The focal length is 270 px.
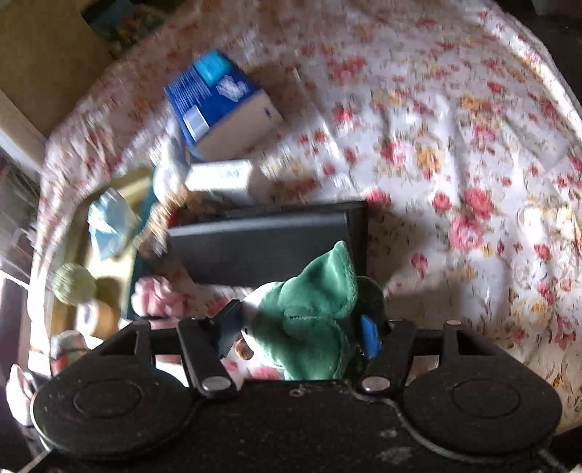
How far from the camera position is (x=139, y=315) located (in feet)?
0.678

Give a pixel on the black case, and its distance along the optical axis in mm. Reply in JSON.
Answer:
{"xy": [262, 250], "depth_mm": 193}

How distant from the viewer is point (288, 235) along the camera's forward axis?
0.178 meters

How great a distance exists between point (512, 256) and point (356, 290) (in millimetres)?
134

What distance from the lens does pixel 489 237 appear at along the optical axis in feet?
0.523

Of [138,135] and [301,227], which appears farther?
[138,135]

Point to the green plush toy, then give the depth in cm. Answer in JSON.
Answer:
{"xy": [312, 309], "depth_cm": 11.2}

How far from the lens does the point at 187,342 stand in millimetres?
74

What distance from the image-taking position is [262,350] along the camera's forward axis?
0.118 meters

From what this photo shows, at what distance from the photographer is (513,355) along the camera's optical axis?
4.74 inches

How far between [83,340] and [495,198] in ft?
1.438

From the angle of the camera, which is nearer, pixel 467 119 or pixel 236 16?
pixel 467 119

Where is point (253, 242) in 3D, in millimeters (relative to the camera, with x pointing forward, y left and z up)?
(191, 32, -2)

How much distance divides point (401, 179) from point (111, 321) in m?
0.338

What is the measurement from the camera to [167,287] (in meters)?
0.219

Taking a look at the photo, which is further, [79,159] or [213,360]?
[79,159]

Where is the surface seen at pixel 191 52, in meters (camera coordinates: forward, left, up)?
(0.439, 0.225, 0.393)

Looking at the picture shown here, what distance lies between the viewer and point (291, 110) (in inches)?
11.17

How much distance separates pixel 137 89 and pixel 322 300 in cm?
50.9
